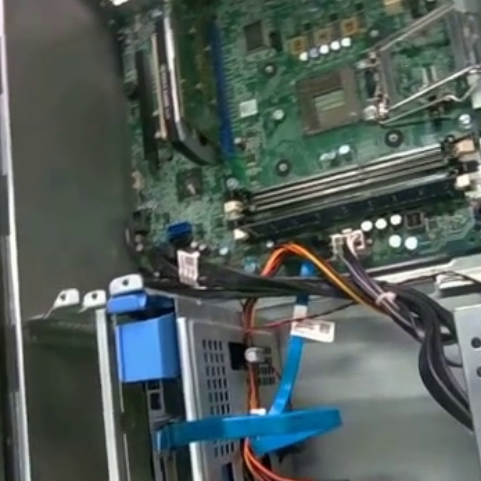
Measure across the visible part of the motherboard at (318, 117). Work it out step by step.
Physical size ≈ 25.9 cm
Endpoints: (129, 121), (480, 114)
Size in pixels = sqrt((480 - 129)^2 + (121 - 114)^2) = 351 px
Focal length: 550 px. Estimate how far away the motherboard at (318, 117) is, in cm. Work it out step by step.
Distance = focal length * physical size / size in pixels = 550 * 25.9 / 351 = 40.6 cm
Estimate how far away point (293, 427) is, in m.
0.205
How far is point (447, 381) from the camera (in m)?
0.232
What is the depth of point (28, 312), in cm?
27.3
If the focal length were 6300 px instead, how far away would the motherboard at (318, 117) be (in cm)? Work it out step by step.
Distance = focal length * physical size / size in pixels = 6300 * 25.9 / 351 = 464.9 cm
